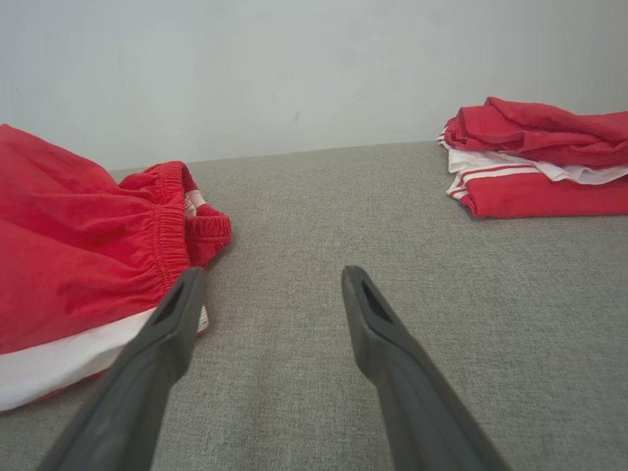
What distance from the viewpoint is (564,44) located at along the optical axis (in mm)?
458

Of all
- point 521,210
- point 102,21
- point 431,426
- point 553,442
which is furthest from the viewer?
point 102,21

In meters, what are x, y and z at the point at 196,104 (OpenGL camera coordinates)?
(-0.187, 0.208, -0.536)

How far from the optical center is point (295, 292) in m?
0.206

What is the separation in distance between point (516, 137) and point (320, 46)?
0.324m

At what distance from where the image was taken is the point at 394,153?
14.49 inches

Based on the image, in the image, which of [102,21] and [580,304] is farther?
[102,21]

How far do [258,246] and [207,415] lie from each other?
0.117m

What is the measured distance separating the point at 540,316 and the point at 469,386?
58mm

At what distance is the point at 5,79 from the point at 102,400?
738 millimetres

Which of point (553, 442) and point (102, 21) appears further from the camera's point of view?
point (102, 21)

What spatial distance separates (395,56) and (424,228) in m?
0.340

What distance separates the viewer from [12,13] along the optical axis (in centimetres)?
47.5

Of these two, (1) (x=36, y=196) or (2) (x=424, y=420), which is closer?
(2) (x=424, y=420)

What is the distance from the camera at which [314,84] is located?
0.511m

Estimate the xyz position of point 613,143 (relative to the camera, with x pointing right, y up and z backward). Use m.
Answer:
(0.195, 0.060, -0.236)

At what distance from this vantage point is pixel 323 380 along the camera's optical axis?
0.163 m

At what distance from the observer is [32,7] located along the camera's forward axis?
18.53 inches

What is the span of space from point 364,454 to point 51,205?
199 millimetres

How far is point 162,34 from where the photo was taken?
484mm

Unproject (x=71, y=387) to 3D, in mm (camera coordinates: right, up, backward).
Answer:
(-128, -81, -169)

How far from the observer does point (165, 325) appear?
0.079 metres

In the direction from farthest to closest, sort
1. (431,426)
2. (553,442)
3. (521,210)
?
(521,210)
(553,442)
(431,426)
